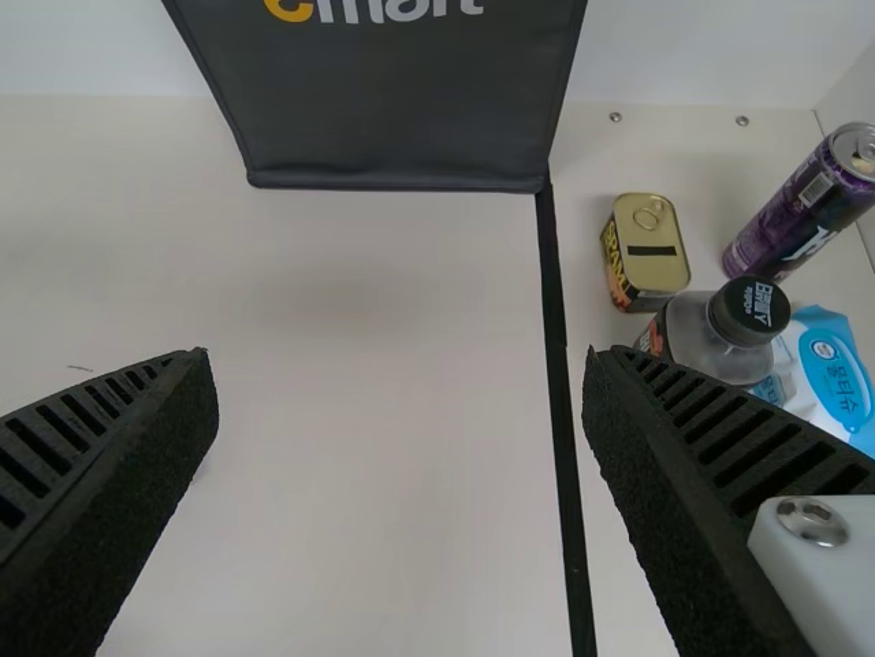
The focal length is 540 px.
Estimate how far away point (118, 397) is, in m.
0.091
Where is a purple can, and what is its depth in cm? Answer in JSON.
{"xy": [827, 195], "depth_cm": 39.1}
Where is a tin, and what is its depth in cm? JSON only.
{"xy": [643, 245], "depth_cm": 47.2}
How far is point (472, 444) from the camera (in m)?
0.440
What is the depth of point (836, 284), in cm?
51.8
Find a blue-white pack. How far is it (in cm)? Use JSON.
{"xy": [822, 383], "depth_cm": 41.0}
